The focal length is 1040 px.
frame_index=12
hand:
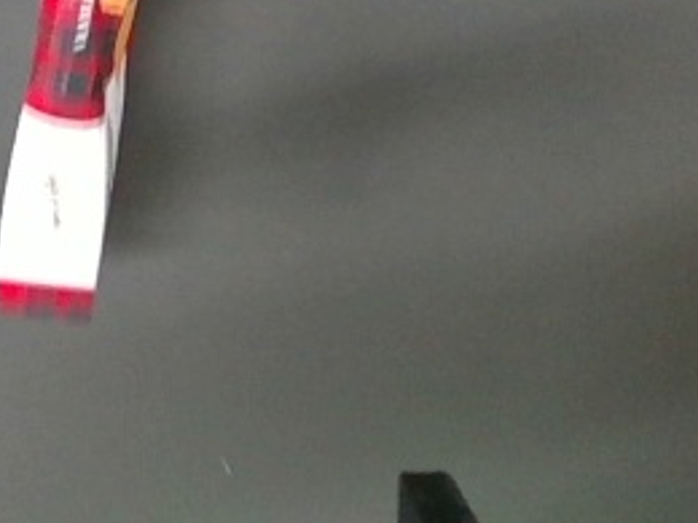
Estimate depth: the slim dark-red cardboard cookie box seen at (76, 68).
Approximately 0.365 m.
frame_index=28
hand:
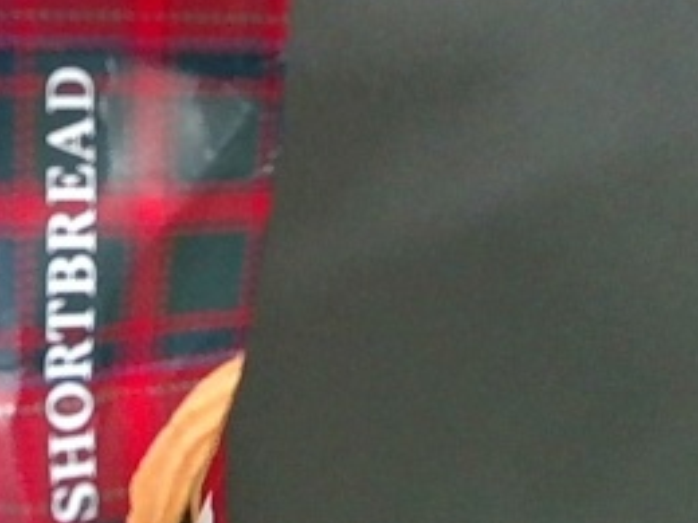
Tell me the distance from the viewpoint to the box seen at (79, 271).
The camera is 0.094 m from the box seen at (79, 271).
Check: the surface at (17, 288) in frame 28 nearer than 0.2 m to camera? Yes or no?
Yes
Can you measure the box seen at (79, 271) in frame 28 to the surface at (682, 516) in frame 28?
They're about 0.187 m apart.
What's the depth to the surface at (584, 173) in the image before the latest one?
It's about 0.549 m away.
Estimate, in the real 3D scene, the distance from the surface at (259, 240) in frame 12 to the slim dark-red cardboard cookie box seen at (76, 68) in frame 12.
Close to 0.184 m.
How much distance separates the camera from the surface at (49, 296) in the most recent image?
The camera is 0.094 m from the surface at (49, 296) in the most recent image.
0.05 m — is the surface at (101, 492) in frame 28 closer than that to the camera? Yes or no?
No
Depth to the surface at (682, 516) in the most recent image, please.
0.246 m, roughly.
